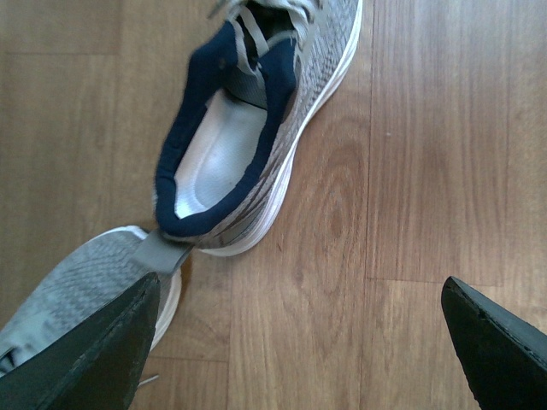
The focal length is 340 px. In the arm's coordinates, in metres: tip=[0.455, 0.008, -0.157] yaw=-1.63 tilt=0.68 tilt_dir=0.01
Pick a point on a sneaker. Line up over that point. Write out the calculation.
Sneaker: pixel (228, 202)
Where the gripper would land: (292, 269)
Offset right in the image ≈ -0.032 m
Offset up in the image ≈ 0.035 m
Image right, in the arm's axes = (cos(yaw), sin(yaw)) = (cos(-1.63), sin(-1.63)) = (-0.059, -0.998)
Image up, in the arm's axes = (-sin(yaw), cos(yaw)) = (0.998, -0.059)
Move = offset right · image right + offset up · image up = -0.032 · (-0.059, -0.998) + 0.035 · (0.998, -0.059) = (0.037, 0.030) m
New position = tip + move = (0.455, 0.008) + (0.037, 0.030) = (0.492, 0.038) m
Distance to move = √(0.037² + 0.030²) = 0.048 m
Lined up before the move (within 0.02 m)? 0.048 ≥ 0.02, so no
